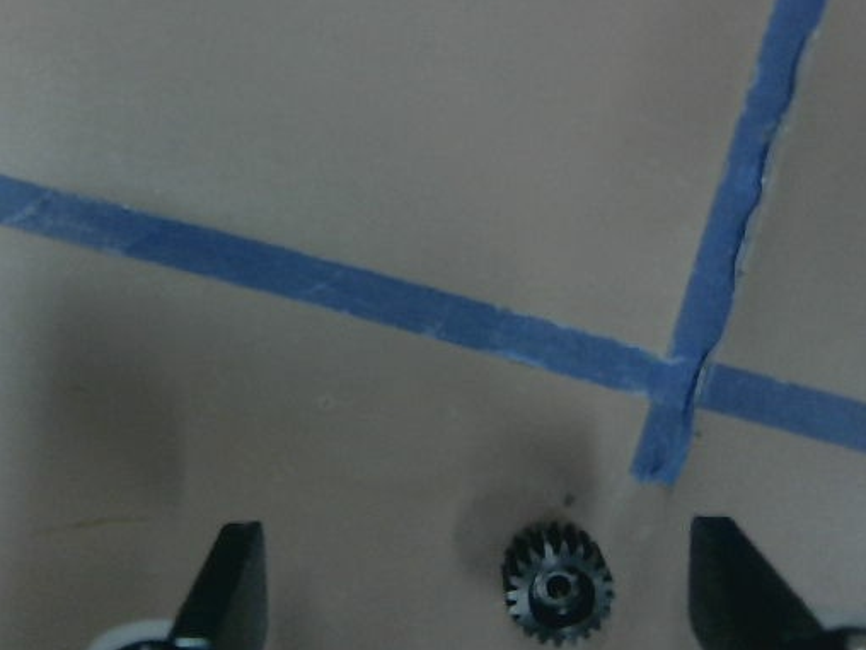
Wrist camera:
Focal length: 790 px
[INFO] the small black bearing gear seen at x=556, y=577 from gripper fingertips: 1.8cm
